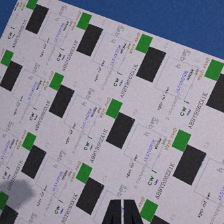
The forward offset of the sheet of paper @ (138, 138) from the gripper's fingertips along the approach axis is 6.6cm.
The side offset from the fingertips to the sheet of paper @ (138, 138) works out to 1.2cm right.
